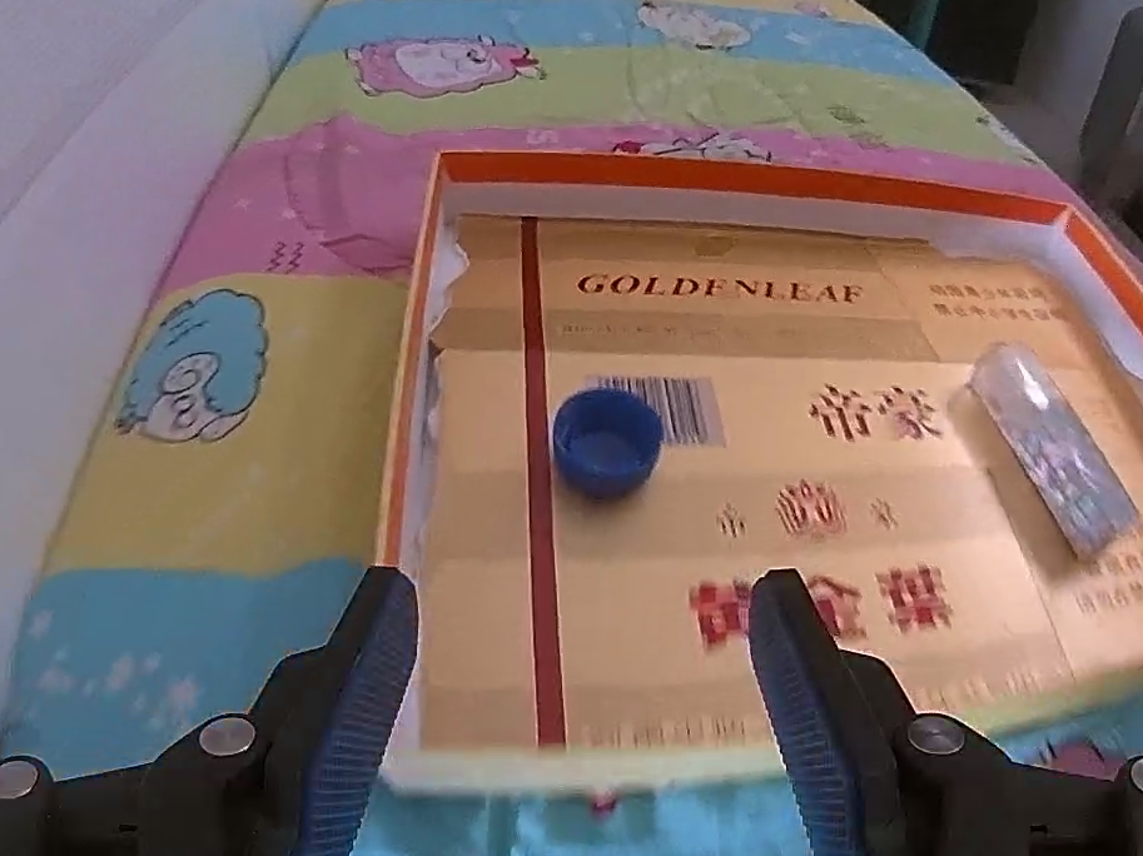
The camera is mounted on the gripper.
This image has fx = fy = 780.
The real width of the blue cap is roughly 3.0 cm.
The straight-line distance between the small packet located at (1038, 422) and the blue cap located at (606, 438) is 14.6 cm.
